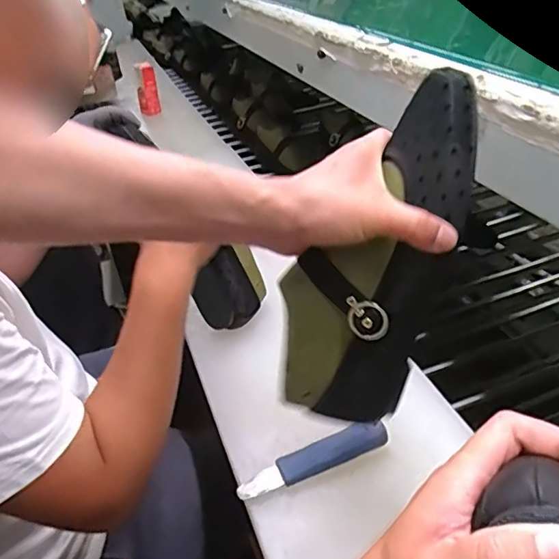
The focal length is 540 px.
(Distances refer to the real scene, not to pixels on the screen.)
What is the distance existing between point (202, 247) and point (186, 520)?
1.218ft

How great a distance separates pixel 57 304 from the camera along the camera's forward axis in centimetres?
108.7

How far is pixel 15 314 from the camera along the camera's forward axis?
48.4 cm

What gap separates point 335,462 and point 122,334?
0.812ft

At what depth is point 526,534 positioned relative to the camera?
0.745 feet

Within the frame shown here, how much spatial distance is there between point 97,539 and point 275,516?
0.781ft

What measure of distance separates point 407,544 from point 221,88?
4.932ft

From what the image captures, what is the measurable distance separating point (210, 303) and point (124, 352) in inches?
7.19

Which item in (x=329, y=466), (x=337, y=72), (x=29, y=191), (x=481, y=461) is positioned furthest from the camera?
(x=337, y=72)

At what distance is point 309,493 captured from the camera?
52.4 centimetres

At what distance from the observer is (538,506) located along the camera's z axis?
9.40 inches

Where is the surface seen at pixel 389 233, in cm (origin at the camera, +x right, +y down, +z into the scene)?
(7.2, -3.0, 35.5)

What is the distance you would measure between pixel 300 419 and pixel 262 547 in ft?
0.457

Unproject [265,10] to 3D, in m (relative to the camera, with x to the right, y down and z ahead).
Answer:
(-0.024, -0.453, 0.912)

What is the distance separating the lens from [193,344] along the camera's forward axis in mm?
745

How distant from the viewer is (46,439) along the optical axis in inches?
17.45

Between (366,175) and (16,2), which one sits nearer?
(366,175)

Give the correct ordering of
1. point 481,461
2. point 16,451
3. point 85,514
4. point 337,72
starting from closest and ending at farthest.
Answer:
point 481,461 → point 16,451 → point 85,514 → point 337,72

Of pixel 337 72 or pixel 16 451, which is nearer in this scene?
pixel 16 451

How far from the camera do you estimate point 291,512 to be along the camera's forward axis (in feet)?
1.677

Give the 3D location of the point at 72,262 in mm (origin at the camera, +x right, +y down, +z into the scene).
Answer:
(-388, -33, 1013)

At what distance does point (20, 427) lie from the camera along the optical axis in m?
0.428

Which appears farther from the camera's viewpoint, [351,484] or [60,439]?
[351,484]
